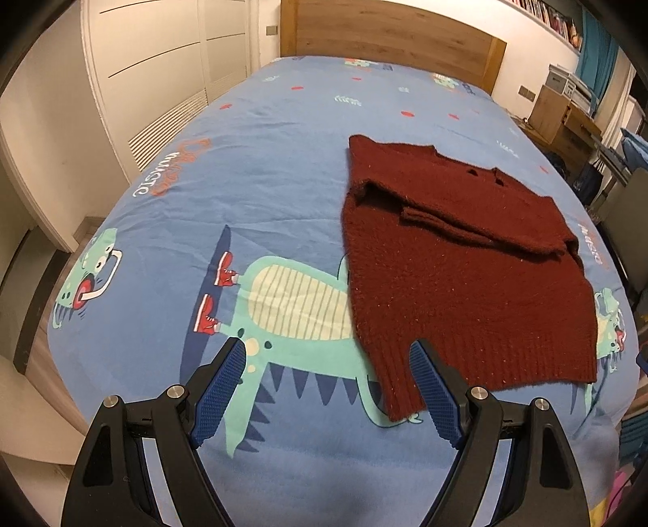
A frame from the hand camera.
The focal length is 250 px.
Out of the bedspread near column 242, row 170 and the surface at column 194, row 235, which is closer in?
surface at column 194, row 235
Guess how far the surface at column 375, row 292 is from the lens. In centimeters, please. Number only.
27.0
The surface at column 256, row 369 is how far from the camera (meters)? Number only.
0.236
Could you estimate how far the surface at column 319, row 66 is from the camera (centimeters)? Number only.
94.4
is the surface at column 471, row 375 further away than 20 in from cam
nope
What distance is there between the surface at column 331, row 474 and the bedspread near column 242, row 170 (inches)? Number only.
17.6
